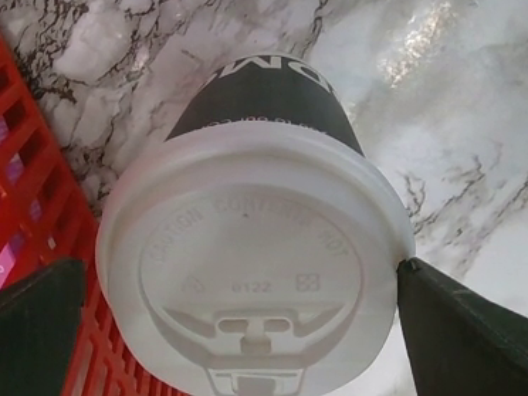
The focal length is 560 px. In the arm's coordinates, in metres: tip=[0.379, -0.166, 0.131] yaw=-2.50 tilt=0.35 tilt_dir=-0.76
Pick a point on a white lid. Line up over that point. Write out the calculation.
White lid: pixel (253, 239)
Going straight down, the gripper lands at: (238, 265)
Error right in the picture ≈ 0.004 m
Error up in the picture ≈ 0.014 m
Picture right, in the arm's axes = (cos(yaw), sin(yaw)) = (cos(-2.50), sin(-2.50)) = (-0.801, -0.598)
Picture up, in the arm's axes = (-sin(yaw), cos(yaw)) = (0.598, -0.801)
Move = error right × picture right + error up × picture up = 0.004 × (-0.801, -0.598) + 0.014 × (0.598, -0.801) = (0.005, -0.014) m
Goal = tip + move = (0.379, -0.166) + (0.005, -0.014) = (0.384, -0.180) m
Distance to move = √(0.005² + (-0.014)²) = 0.015 m
Already lined up (within 0.02 m)? 0.015 < 0.02, so yes
